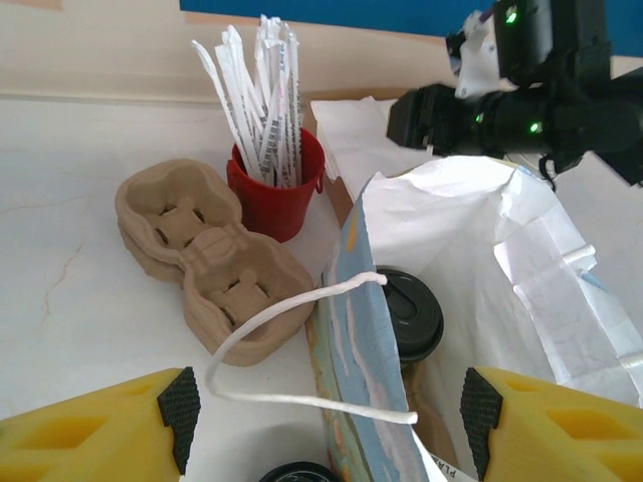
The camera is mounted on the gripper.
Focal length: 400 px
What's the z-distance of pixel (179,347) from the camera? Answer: About 0.407 m from the camera.
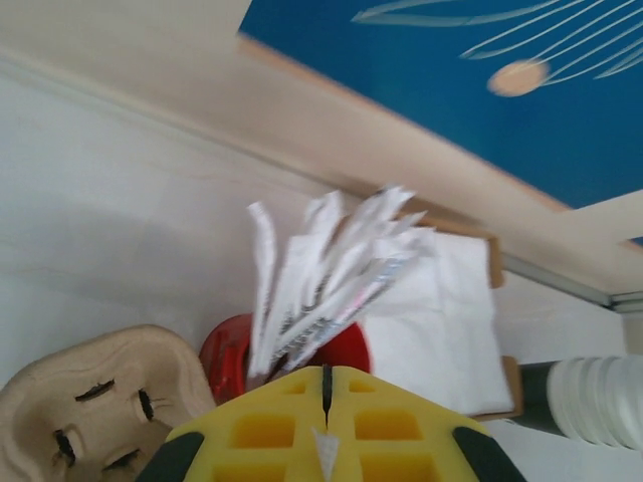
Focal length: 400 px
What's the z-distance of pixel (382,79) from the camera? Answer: About 0.306 m from the camera.
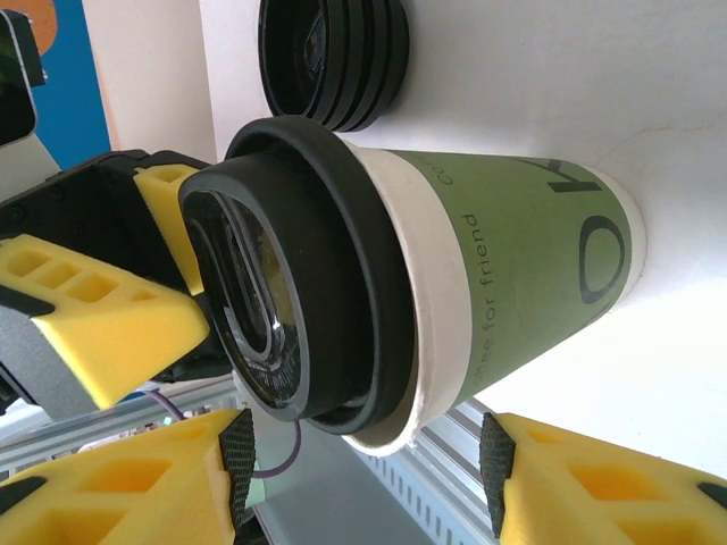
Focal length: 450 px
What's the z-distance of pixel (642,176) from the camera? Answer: About 0.151 m from the camera.
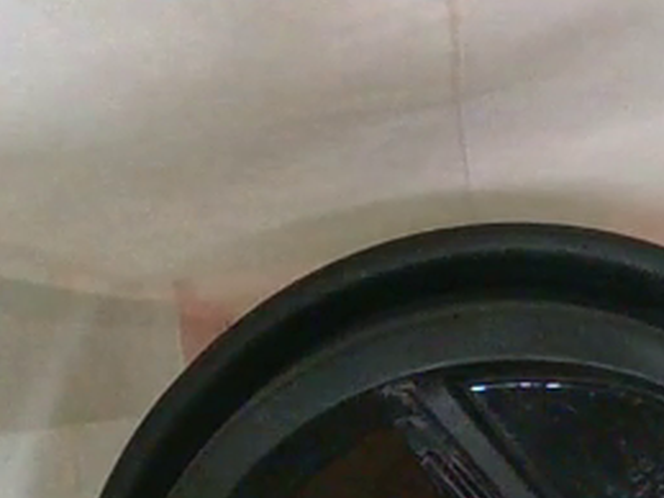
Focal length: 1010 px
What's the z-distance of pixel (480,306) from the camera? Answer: About 0.086 m from the camera.
